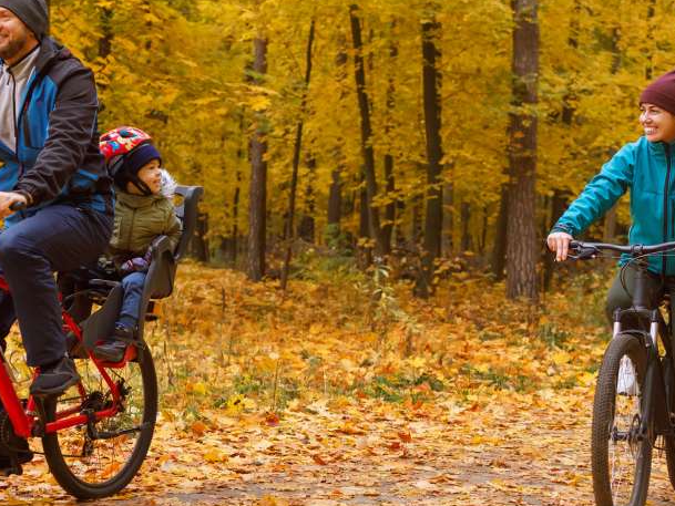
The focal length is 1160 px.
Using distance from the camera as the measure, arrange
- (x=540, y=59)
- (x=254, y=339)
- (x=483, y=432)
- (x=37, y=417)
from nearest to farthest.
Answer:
(x=37, y=417)
(x=483, y=432)
(x=254, y=339)
(x=540, y=59)

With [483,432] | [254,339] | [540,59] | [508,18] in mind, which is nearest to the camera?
[483,432]

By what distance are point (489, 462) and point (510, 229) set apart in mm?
9198

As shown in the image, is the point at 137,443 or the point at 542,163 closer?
the point at 137,443

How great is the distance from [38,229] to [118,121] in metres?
9.67

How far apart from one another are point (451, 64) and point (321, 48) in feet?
8.19

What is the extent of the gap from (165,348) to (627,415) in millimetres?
5915

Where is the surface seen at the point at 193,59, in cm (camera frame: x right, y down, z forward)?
(-186, -251, 1488)

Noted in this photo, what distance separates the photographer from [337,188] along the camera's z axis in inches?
1252

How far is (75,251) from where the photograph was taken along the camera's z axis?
5044 mm

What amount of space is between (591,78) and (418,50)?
9.27 ft

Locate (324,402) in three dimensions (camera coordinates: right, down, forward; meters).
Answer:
(-0.11, 1.21, 9.40)

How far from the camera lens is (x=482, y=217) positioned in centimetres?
4064

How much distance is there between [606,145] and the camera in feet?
69.3

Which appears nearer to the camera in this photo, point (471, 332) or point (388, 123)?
point (471, 332)

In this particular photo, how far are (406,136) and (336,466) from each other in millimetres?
14525

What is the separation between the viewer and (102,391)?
5658 mm

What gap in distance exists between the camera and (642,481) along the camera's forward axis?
5.59 m

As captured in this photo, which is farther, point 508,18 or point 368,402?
point 508,18

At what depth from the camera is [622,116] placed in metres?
20.5

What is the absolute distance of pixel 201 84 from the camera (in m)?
14.7

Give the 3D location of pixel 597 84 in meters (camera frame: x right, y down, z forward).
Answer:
(4.09, -2.66, 18.79)

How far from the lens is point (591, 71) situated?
19422 mm
